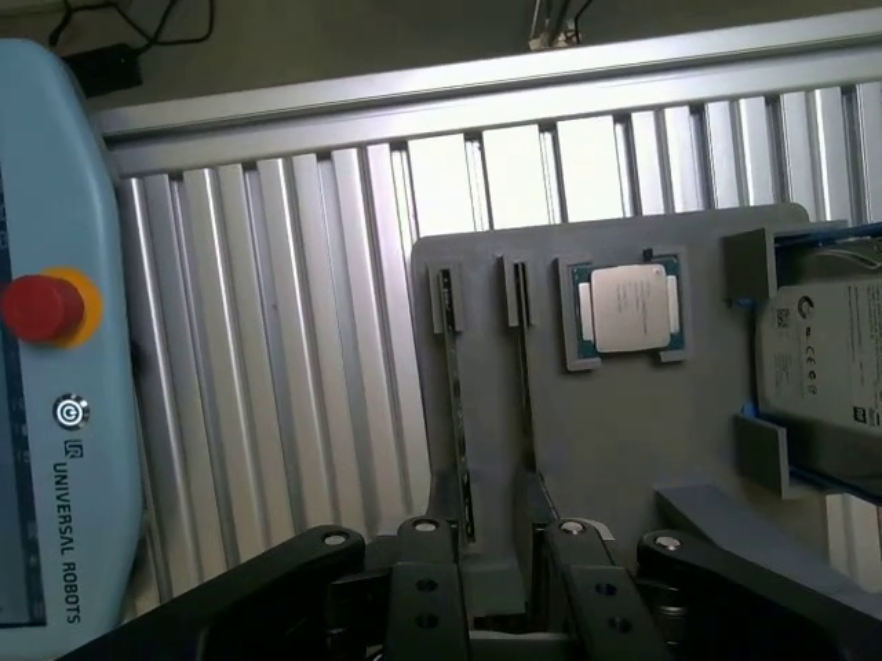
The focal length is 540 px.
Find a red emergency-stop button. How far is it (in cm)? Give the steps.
Pixel: (42, 306)
Edges: (42, 276), (42, 340)
Size in the image = 340 - 276 = 64 px
True size ≈ 2.9 cm
Distance = focal length × true size / size in the image = 540 × 2.9 / 64 = 24.5 cm
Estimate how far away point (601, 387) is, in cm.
28.7
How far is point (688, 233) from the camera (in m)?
0.285
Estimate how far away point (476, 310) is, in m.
0.289
